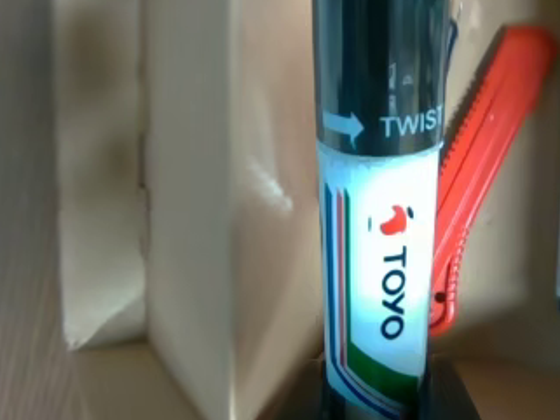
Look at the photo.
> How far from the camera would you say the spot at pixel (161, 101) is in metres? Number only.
0.277
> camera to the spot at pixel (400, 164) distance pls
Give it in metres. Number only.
0.069
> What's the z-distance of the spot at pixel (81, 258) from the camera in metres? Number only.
0.325
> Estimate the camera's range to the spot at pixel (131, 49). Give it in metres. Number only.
0.304
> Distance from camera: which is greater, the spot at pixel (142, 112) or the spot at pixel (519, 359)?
spot at pixel (142, 112)
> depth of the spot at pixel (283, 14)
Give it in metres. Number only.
0.217
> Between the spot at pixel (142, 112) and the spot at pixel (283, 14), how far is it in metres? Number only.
0.116
